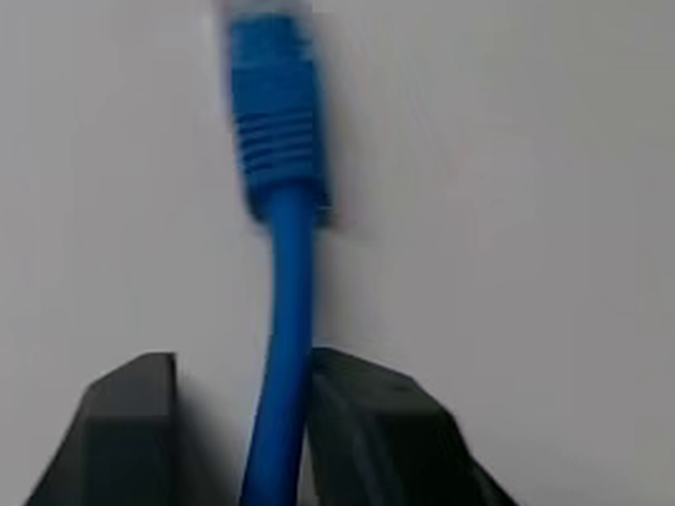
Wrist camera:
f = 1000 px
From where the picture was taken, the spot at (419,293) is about 11.7 cm away.
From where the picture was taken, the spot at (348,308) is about 11.5 cm away.
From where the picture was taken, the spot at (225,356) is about 10.9 cm away.
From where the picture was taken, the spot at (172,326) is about 11.1 cm away.
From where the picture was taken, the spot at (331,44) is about 13.9 cm away.
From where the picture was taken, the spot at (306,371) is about 9.5 cm away.
